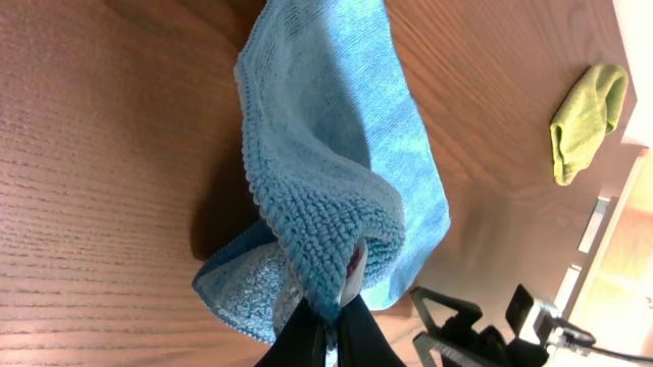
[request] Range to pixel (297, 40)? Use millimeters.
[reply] About 204 mm from the camera.
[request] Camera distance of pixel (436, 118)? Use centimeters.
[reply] Somewhere near 31.3 cm.
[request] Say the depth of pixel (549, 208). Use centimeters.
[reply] Around 59.3 cm.
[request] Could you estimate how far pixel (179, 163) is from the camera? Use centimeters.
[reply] Approximately 18.1 cm.
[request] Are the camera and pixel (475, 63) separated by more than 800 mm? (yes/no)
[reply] No.
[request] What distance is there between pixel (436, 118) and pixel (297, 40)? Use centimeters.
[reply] I get 16.5 cm.
